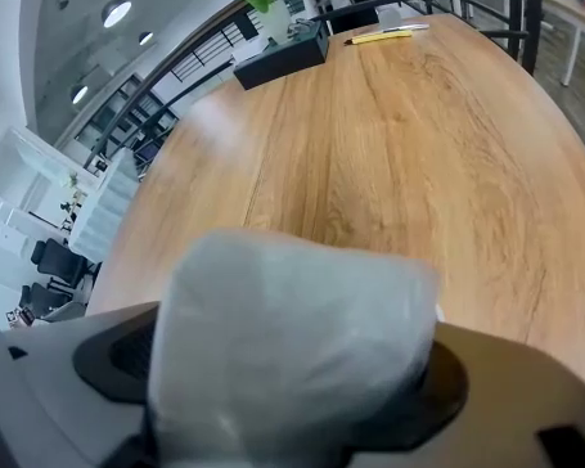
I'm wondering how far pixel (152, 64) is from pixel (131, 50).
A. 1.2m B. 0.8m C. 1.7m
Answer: B.
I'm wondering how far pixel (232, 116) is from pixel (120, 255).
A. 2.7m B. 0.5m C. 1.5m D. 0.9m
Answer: B.
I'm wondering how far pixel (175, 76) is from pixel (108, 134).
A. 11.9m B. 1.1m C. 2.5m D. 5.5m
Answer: D.
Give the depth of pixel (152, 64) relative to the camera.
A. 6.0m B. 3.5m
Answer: B.
